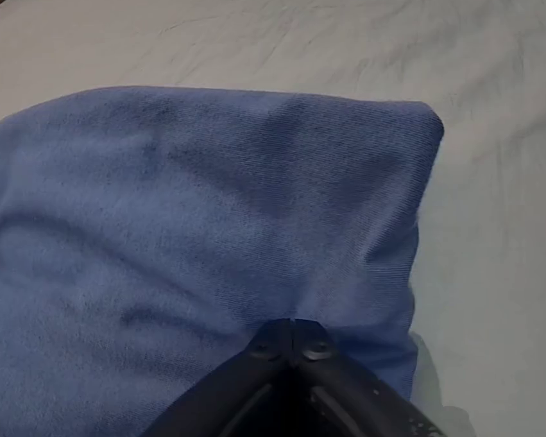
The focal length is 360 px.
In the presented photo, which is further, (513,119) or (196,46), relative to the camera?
(196,46)

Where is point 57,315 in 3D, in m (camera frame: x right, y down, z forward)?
(-0.085, 0.041, 0.127)

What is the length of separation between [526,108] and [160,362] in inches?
8.38

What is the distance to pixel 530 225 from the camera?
0.126 m

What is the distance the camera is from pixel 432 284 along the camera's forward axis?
12.6 cm

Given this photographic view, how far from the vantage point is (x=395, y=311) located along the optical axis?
10.6 centimetres

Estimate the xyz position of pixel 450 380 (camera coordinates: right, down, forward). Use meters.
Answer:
(0.057, 0.056, 0.105)

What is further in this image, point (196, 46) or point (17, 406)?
point (196, 46)

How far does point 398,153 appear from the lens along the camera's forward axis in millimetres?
109

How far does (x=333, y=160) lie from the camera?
0.377 ft

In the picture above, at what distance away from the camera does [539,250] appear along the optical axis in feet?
0.392

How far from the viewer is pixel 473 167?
14.8 centimetres

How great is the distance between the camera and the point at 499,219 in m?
0.132

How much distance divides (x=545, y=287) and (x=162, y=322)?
0.141m

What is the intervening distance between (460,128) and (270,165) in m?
0.109

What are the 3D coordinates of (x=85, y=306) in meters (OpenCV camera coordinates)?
(-0.071, 0.035, 0.125)

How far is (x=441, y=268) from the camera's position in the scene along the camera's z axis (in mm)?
128

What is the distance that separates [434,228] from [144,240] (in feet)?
0.367

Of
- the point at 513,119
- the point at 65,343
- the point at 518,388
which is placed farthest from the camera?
the point at 513,119

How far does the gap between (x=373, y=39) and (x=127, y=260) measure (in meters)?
0.212

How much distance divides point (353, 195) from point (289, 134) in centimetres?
2.9

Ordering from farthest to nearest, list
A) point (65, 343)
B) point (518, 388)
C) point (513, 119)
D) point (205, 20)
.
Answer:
1. point (205, 20)
2. point (513, 119)
3. point (65, 343)
4. point (518, 388)

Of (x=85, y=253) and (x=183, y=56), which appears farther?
(x=183, y=56)
